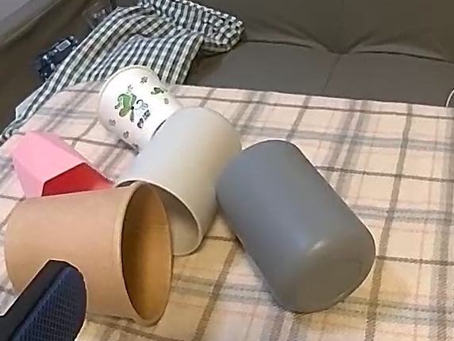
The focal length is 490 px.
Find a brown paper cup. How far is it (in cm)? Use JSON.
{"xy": [90, 251], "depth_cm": 25.0}
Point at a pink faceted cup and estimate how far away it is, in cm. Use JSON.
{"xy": [51, 168], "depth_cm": 33.1}
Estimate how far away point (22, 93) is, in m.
0.93
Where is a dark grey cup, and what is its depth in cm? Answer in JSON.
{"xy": [297, 227], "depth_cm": 28.2}
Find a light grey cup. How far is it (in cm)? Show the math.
Pixel: (186, 172)
Edge pixels: (147, 144), (216, 198)
Apparent span = √((216 - 147)² + (198 - 144)²) = 88 px
Physical span ≈ 6.3 cm
Distance = focal length × physical span / apparent span = 490 × 6.3 / 88 = 35.1 cm
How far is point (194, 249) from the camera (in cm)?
33.4
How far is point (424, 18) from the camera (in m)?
0.97
